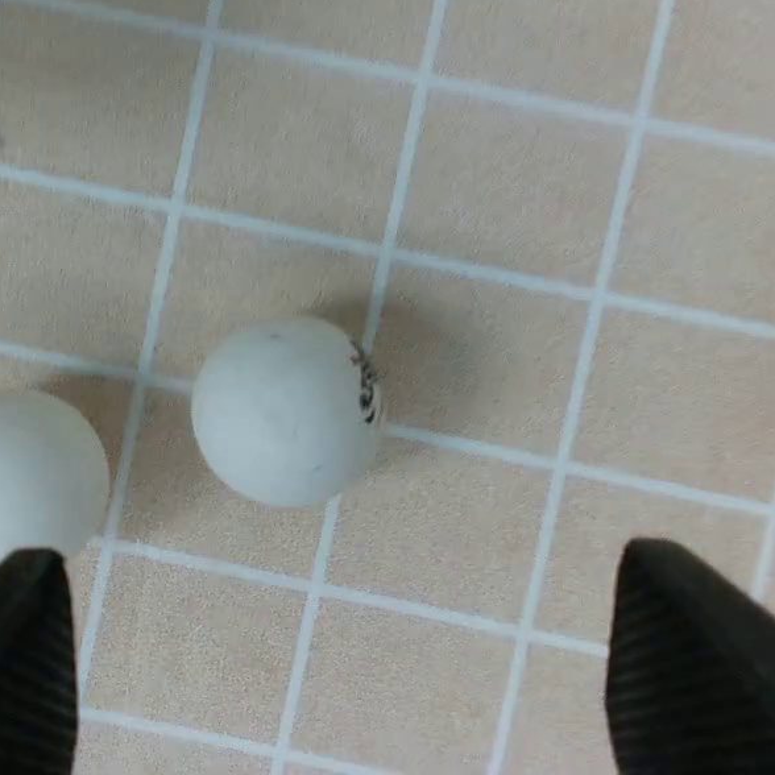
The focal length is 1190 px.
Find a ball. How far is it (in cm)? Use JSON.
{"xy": [290, 421], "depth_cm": 22.8}
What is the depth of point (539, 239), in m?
0.263
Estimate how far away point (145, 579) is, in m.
0.271
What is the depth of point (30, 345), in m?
0.268
